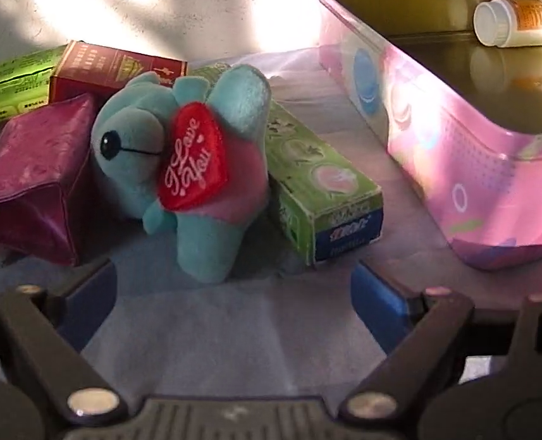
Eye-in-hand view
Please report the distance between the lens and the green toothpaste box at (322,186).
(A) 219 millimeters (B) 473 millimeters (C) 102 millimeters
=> (A)
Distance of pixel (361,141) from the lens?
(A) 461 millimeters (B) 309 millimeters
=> (B)
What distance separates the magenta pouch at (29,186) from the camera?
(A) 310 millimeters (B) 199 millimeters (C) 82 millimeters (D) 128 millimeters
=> (B)
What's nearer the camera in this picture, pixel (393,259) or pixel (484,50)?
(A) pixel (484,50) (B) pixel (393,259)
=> (B)
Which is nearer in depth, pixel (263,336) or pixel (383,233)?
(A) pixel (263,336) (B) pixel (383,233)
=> (A)
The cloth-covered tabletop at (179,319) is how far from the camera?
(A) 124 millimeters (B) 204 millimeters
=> (B)
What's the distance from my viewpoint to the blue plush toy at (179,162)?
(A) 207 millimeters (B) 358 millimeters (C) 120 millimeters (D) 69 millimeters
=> (A)
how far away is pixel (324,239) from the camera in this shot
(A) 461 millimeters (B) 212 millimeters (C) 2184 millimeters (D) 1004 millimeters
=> (B)
